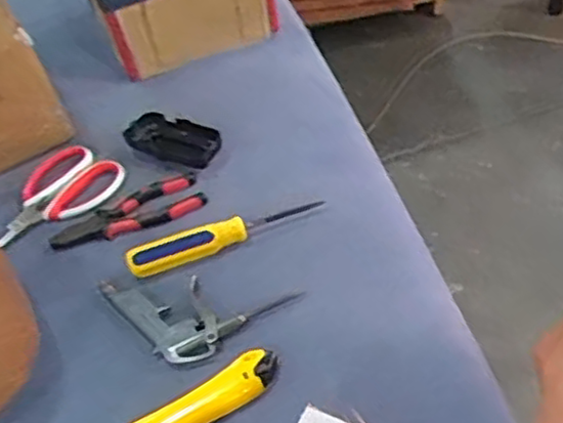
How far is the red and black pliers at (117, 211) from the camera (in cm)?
72.2
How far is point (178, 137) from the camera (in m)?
0.779
